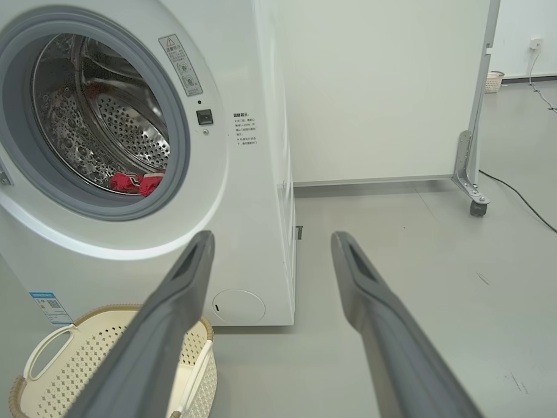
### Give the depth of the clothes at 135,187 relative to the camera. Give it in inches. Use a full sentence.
Relative to the camera, the clothes at 135,187 sits at a depth of 22.4 inches.

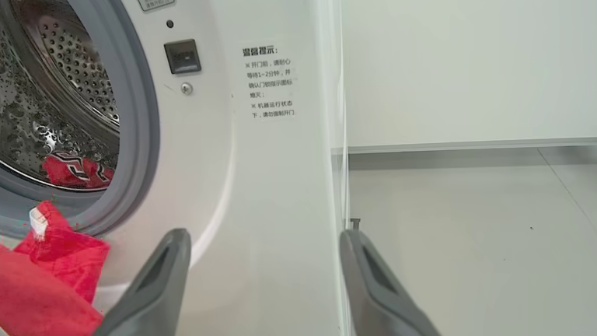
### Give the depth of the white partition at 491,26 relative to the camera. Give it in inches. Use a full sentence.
Relative to the camera, the white partition at 491,26 sits at a depth of 31.0 inches.

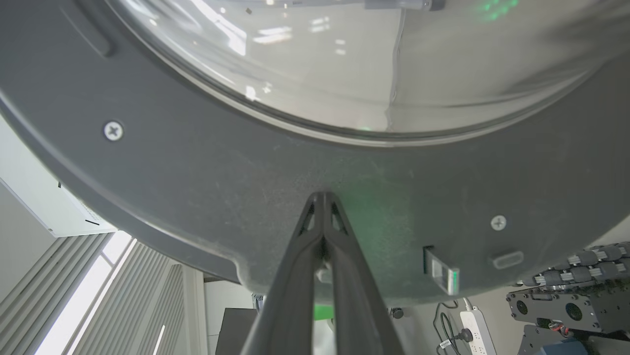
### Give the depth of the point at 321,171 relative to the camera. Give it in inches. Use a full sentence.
Relative to the camera, the point at 321,171 sits at a depth of 4.9 inches.

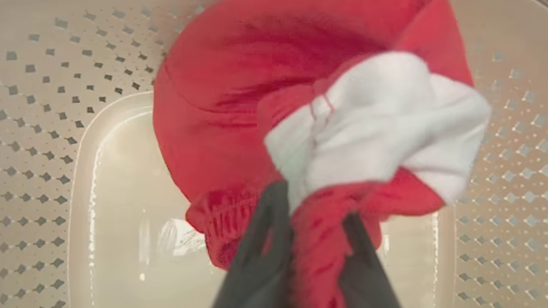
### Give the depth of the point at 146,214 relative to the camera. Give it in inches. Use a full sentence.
Relative to the camera, the point at 146,214 sits at a depth of 10.9 inches.

